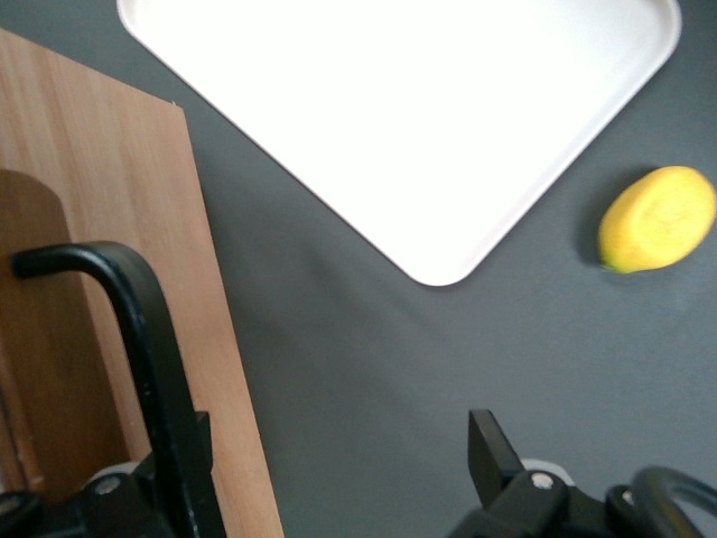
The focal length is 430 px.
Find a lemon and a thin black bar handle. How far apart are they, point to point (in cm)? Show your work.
Lemon: pixel (661, 218), depth ≈ 29.3 cm
Thin black bar handle: pixel (128, 279), depth ≈ 11.0 cm
Gap across the image ≈ 26.7 cm
Depth gap = 29.3 − 11.0 = 18.3 cm
Distance = √(gap across the image² + depth gap²) = √(26.7² + 18.3²) = 32.4 cm
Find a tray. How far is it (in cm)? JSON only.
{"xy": [429, 118], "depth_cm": 34.4}
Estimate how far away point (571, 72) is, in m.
0.32
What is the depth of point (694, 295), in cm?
33.4
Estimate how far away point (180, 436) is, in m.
0.11
